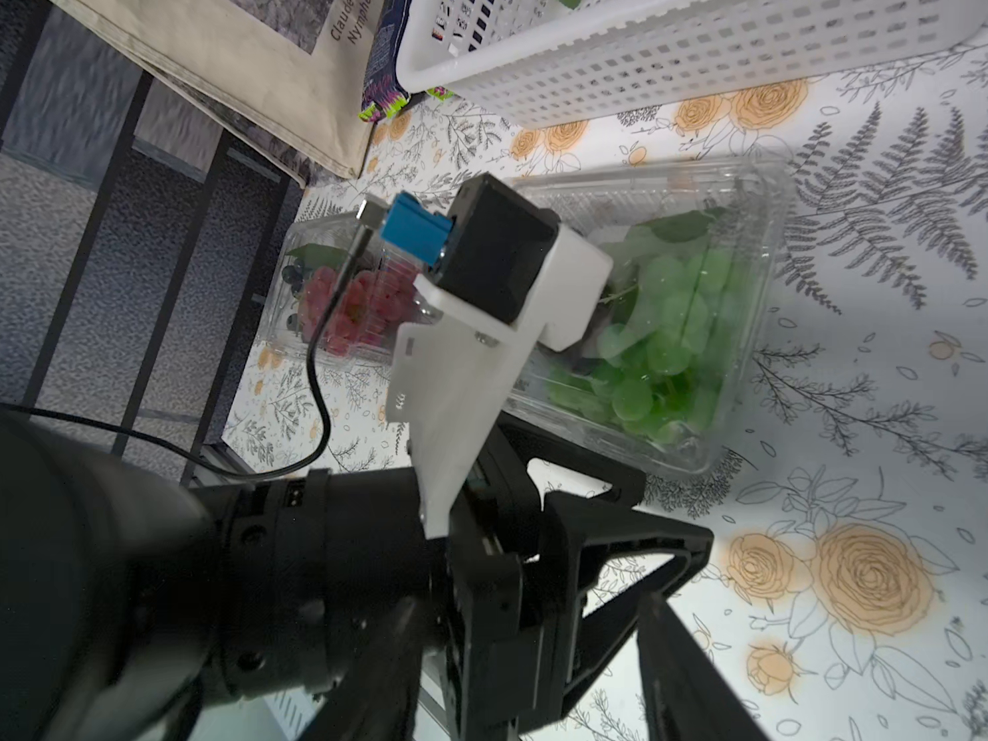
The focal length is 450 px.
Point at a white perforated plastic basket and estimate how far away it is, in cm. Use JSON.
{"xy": [688, 29], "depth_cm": 22.0}
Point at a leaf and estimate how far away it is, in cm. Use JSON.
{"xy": [919, 686], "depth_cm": 16.7}
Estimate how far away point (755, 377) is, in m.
0.226
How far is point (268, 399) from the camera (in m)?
0.554
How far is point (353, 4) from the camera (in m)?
0.528
